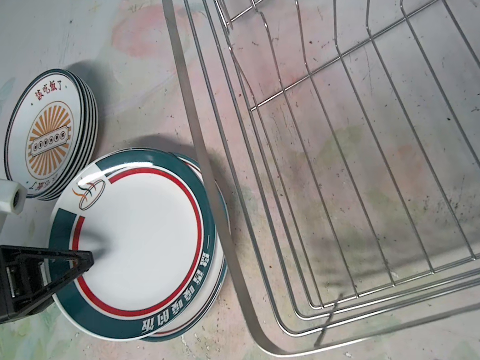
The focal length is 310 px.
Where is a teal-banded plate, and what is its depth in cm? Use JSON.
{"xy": [132, 211], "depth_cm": 38.5}
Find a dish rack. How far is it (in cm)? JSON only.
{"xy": [454, 150], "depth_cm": 26.5}
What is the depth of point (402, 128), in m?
0.28
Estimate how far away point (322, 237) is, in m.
0.30
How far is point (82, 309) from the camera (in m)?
0.36
